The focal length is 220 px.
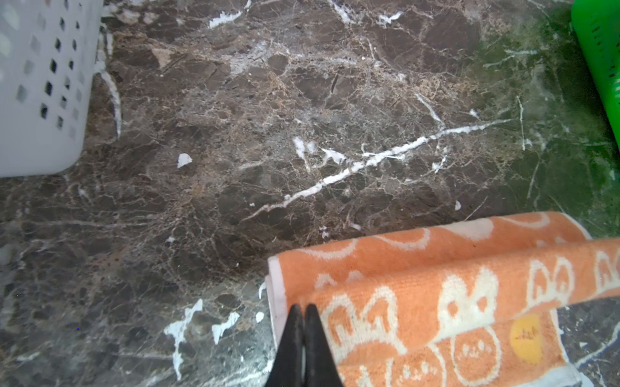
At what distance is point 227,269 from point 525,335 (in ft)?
0.80

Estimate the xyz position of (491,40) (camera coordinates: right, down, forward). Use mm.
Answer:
(202, -152, 230)

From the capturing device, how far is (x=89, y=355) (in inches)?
5.13

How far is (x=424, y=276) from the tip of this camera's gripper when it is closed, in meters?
0.07

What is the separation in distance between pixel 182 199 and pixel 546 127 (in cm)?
36.0

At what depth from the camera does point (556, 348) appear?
0.18m

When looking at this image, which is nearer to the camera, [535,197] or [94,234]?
[94,234]

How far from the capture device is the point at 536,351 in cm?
18.1

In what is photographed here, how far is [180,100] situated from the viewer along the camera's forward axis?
6.24 inches

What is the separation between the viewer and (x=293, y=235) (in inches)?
6.44

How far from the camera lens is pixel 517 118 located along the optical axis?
22.4cm

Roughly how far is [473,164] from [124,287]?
0.29 metres

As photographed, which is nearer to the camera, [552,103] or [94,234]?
[94,234]

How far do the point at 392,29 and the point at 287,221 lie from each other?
7.72 inches

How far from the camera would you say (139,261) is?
0.14 meters

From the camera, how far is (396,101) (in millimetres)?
197

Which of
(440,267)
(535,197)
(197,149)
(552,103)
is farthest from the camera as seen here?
(552,103)

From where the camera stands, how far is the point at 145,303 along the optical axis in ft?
0.46

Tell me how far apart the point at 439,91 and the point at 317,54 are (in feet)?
0.40

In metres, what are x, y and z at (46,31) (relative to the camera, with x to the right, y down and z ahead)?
(-0.109, -0.064, 0.092)

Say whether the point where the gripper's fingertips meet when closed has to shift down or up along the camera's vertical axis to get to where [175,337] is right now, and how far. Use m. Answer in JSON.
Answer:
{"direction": "down", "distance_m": 0.036}

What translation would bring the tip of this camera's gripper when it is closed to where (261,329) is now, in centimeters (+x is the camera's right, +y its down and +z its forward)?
(-2.7, 3.8, 5.7)

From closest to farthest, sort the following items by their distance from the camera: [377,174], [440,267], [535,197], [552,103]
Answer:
[440,267] < [377,174] < [535,197] < [552,103]

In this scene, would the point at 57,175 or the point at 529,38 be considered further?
the point at 529,38

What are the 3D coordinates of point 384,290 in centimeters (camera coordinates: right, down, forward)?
(4.2, 4.6, 10.9)

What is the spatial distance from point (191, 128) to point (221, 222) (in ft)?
0.22

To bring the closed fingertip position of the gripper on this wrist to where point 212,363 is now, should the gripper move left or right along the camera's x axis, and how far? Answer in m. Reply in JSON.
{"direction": "left", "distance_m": 0.058}
